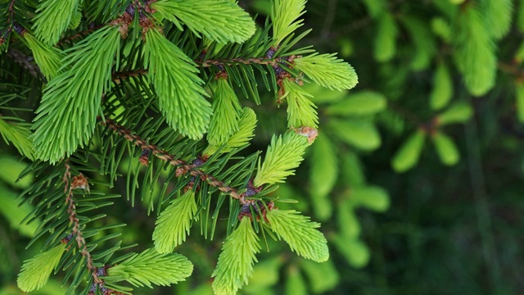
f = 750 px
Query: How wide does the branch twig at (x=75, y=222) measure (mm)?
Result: 4 mm or so.
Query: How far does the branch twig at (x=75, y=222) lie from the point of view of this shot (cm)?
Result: Approximately 34.3 cm.
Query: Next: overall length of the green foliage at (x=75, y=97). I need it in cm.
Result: 6.1 cm.
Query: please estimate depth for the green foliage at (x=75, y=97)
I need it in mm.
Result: 310 mm.
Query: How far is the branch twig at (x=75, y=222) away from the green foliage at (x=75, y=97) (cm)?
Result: That's roughly 6.4 cm.
